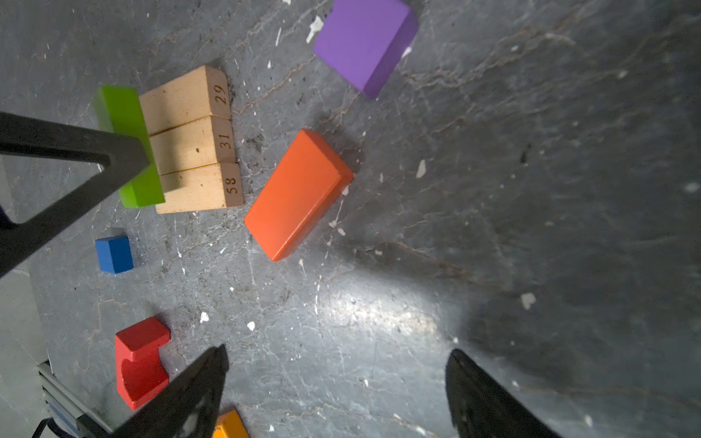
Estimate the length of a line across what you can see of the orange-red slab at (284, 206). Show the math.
Actual span: about 6.1 cm
Edge pixels: (256, 240), (332, 148)
Apparent span = sqrt((332 - 256)^2 + (240 - 148)^2) = 119 px
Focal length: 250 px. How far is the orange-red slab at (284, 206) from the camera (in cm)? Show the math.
Distance = focal length * actual span / apparent span = 250 * 6.1 / 119 = 12.8 cm
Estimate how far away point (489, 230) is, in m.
0.095
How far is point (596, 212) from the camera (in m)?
0.081
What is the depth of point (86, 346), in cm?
33.7
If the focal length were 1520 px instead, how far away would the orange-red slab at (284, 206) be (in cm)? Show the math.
Distance = focal length * actual span / apparent span = 1520 * 6.1 / 119 = 77.9 cm
